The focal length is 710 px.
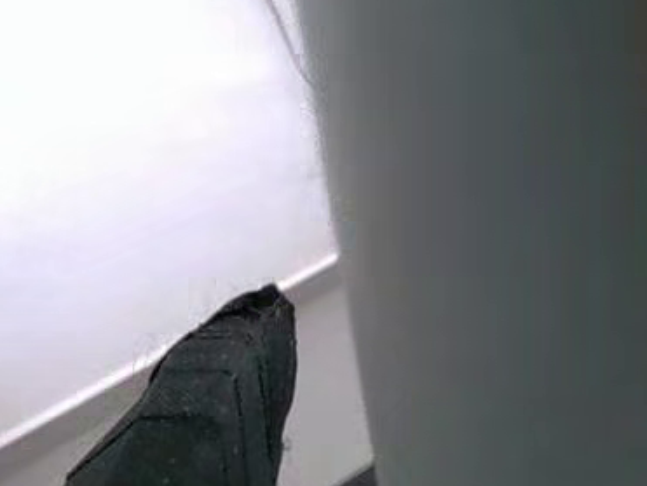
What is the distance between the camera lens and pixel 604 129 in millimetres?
42

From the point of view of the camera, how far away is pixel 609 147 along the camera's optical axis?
0.138 feet

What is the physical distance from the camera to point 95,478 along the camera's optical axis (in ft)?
0.234

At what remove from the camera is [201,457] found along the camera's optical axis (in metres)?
0.072

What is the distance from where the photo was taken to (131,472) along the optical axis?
70mm

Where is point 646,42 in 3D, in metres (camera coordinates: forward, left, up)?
(0.040, -0.020, 0.012)

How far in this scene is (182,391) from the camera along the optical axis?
0.264ft

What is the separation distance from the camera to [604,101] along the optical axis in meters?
0.042

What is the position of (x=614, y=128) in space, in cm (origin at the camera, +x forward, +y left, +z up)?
(4.2, -1.8, 0.7)

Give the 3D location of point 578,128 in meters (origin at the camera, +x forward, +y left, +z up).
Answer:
(0.043, -0.016, 0.007)

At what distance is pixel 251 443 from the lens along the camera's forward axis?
8.4 cm

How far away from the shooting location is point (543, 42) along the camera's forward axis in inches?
1.74
